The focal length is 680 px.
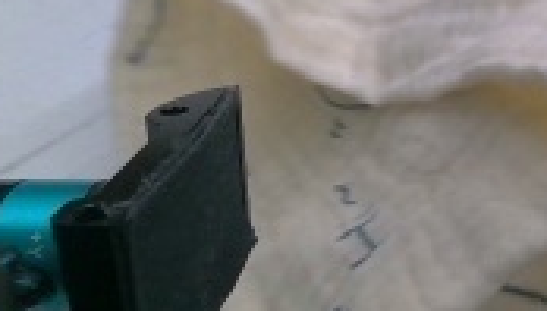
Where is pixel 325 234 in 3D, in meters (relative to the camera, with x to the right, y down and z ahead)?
(0.009, 0.013, 0.120)

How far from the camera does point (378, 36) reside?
0.132m

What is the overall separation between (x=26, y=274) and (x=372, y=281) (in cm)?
5.6

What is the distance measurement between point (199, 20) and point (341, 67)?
33 mm

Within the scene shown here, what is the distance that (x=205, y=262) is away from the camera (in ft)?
0.292

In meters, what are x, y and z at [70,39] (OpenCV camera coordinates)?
(-0.055, -0.033, 0.203)

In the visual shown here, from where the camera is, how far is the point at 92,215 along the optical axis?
74 mm

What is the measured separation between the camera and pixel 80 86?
0.634 ft

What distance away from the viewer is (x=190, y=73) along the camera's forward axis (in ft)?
0.499

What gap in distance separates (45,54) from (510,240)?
148mm

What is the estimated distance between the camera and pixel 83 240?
7.2cm

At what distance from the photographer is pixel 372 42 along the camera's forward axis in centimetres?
13.3

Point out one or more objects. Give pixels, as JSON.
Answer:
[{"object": "cloth", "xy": [460, 193]}]

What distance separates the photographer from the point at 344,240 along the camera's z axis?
4.56 inches
